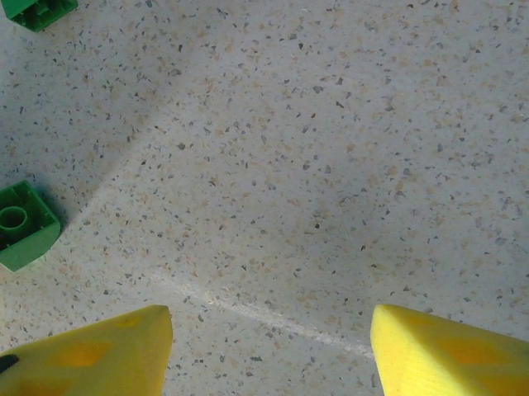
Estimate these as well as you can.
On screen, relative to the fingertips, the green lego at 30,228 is higher.
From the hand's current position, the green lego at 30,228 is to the left.
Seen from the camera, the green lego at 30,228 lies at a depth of 0.168 meters.
